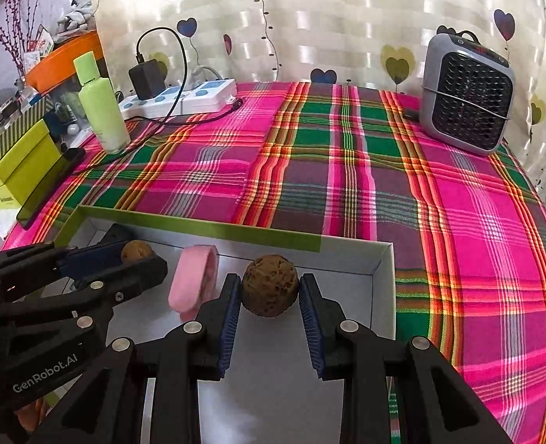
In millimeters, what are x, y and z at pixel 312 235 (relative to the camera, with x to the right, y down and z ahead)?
(20, 7, 120)

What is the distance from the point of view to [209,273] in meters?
0.133

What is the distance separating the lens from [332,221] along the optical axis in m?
0.169

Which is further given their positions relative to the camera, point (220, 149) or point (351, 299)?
point (220, 149)

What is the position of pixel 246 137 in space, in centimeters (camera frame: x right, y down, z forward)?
(-2.9, -9.3, 25.2)

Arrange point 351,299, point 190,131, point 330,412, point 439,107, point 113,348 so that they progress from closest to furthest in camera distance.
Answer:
point 113,348 → point 330,412 → point 351,299 → point 439,107 → point 190,131

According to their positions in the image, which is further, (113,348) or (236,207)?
(236,207)

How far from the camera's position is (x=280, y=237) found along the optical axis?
128mm

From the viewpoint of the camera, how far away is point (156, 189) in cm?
21.1

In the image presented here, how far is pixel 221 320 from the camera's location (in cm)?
8.3

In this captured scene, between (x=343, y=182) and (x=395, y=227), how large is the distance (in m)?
0.059

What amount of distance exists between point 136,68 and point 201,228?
13.65 inches

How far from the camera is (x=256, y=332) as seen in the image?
125 millimetres

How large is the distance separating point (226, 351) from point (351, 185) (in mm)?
158

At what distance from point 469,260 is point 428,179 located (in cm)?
8.7

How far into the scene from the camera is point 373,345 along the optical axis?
67mm

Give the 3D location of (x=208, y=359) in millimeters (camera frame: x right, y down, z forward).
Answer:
(-21, 45, 67)

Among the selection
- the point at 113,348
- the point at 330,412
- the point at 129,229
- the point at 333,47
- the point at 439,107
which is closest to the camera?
the point at 113,348

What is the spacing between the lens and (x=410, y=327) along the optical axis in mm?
114

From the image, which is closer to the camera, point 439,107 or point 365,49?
point 439,107

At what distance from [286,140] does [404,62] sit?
291 mm

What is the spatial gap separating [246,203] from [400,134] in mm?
197

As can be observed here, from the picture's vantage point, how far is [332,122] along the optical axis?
0.854 ft
